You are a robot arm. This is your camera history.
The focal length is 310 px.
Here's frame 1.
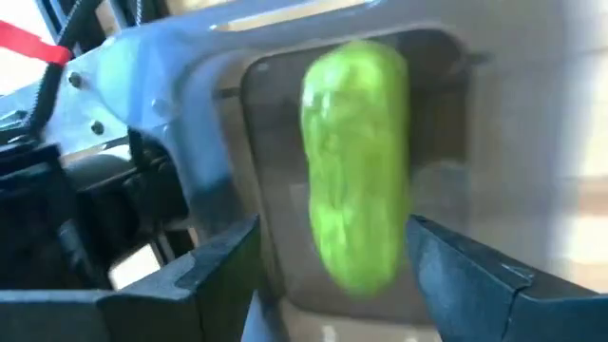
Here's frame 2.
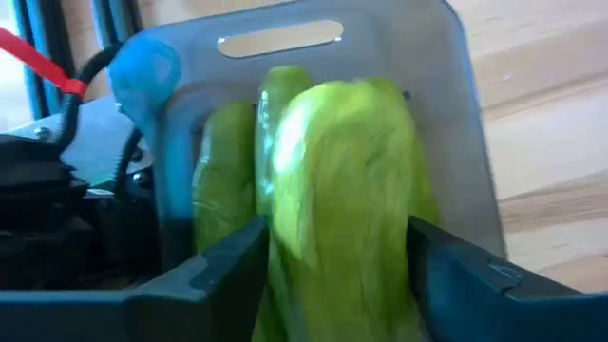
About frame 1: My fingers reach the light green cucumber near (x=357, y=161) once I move one centimetre to the right, two centimetres up and two centimetres forward.
